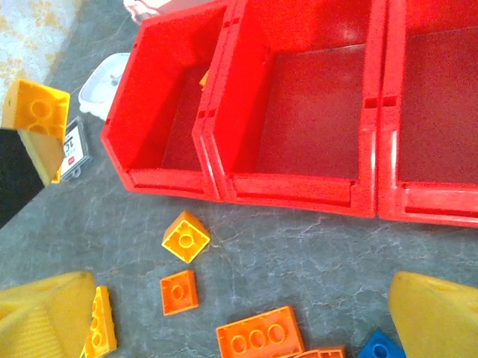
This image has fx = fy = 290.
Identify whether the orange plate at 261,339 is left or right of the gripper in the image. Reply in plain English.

To grasp the orange plate at 261,339, the jaws have to slide right.

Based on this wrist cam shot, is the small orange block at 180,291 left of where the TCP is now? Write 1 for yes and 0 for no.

1

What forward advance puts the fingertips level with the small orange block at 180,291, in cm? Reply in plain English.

The axial distance from the jaws to the small orange block at 180,291 is 12.4 cm.

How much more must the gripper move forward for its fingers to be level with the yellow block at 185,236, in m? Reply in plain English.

For the fingertips to be even with the yellow block at 185,236, the arm must advance 0.156 m.

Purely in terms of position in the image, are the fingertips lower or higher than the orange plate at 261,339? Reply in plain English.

In the image, the fingertips appear higher than the orange plate at 261,339.

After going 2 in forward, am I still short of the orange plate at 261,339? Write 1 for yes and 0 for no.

1

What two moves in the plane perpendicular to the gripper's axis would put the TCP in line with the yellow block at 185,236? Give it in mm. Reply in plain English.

The in-plane displacement from the gripper axis to the yellow block at 185,236 amounts to 54 mm left and 100 mm down.

